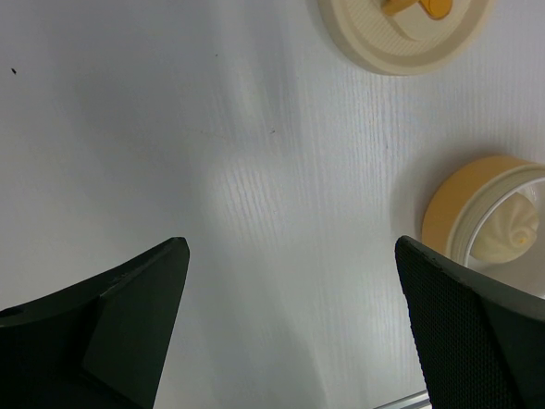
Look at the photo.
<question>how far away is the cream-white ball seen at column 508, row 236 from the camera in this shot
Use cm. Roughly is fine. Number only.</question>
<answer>26</answer>
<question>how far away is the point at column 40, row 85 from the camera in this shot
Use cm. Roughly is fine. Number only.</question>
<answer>21</answer>
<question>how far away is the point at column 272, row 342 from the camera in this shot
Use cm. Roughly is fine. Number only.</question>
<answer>31</answer>
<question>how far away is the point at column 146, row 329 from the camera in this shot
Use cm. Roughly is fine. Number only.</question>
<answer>11</answer>
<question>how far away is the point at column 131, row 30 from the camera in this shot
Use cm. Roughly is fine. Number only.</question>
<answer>21</answer>
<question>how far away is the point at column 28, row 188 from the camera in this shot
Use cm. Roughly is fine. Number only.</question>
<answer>23</answer>
